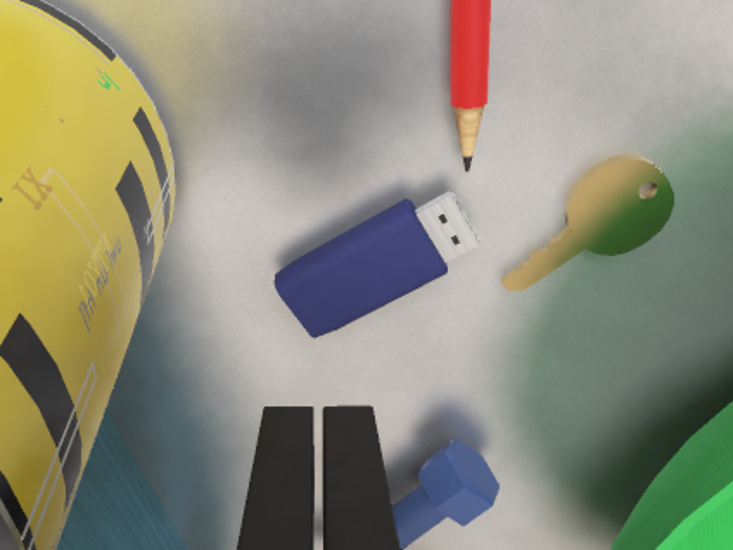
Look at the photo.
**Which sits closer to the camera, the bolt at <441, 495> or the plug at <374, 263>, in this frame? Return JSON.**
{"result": "plug"}

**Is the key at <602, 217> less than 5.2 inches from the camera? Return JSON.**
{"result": false}

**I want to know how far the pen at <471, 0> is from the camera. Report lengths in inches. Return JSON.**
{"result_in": 5.8}

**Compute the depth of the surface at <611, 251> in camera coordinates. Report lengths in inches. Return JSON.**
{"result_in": 7.1}

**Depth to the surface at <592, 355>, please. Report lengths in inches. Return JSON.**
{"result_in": 7.9}

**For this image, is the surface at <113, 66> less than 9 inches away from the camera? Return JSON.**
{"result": true}

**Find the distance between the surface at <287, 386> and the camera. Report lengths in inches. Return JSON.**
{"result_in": 7.9}

